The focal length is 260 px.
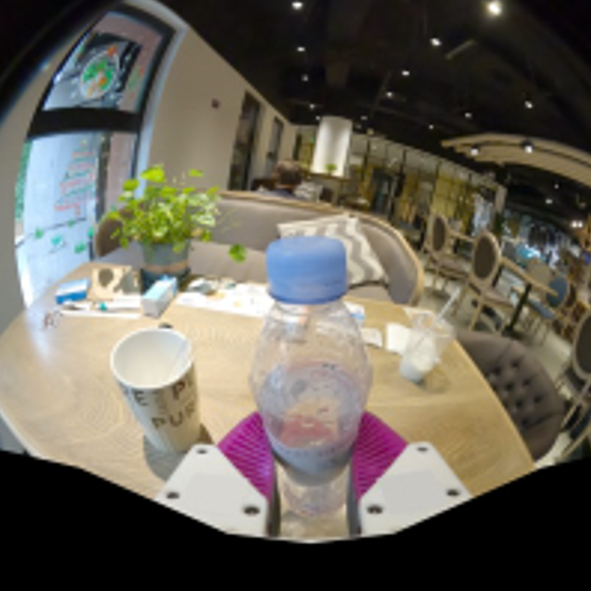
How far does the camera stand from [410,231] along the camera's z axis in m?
5.466

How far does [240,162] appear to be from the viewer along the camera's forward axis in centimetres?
386.2

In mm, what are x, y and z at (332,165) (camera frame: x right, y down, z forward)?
(678, -2498, 4529)

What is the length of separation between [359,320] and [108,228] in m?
1.394

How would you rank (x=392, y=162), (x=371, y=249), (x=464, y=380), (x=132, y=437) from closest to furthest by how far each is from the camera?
(x=132, y=437)
(x=464, y=380)
(x=371, y=249)
(x=392, y=162)

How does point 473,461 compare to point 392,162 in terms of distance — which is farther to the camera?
point 392,162

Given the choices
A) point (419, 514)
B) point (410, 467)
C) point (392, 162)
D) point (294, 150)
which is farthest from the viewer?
point (294, 150)

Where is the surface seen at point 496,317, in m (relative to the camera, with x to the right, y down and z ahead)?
(2.489, 0.252, 2.511)

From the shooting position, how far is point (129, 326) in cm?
43.9

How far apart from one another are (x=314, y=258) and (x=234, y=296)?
1.852 feet

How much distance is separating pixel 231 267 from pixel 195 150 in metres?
1.762

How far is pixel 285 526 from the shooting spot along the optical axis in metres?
0.186

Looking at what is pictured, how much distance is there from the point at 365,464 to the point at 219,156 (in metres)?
3.435

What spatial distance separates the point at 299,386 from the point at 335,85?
16.388ft

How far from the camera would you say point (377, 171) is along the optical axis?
18.199 feet

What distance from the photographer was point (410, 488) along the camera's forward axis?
0.205 ft

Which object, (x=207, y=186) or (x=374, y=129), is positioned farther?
(x=374, y=129)

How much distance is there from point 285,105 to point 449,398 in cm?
595.2

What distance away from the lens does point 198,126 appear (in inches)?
82.41

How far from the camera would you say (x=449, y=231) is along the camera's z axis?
244.4 centimetres

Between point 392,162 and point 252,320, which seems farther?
point 392,162

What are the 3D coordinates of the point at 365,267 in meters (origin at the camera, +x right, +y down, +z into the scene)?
(0.363, -0.150, 1.320)

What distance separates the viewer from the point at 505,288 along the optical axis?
3812mm
